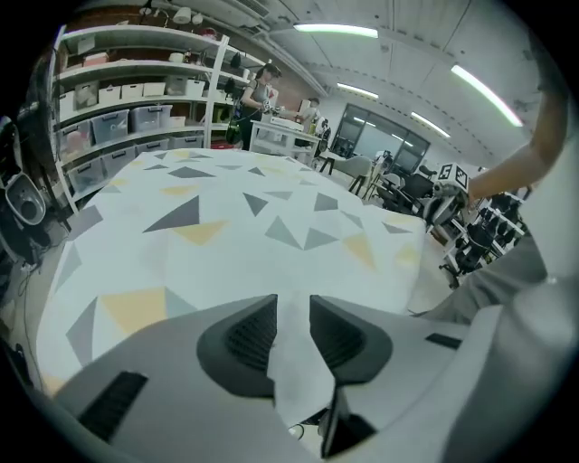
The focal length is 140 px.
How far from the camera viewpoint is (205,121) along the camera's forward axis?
1.437 meters

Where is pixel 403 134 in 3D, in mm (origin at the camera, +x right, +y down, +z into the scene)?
(4142, -3642, 3580)

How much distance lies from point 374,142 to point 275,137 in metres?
3.960

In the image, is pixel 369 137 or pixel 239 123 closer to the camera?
pixel 239 123

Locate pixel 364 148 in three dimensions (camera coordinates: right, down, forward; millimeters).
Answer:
(2849, -3320, 4591)

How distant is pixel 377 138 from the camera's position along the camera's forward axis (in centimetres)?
417.1

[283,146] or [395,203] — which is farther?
[395,203]

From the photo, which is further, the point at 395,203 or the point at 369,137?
the point at 369,137

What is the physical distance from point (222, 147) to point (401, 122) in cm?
599.5

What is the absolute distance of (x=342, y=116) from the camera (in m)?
4.289

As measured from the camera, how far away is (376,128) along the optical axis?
13.157ft

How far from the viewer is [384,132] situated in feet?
12.943

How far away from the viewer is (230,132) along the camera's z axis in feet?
5.109

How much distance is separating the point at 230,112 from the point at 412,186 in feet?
10.897

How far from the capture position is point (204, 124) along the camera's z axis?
4.982ft

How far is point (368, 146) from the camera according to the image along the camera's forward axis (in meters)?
4.464

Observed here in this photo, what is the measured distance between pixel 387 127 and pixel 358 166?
4.959 meters
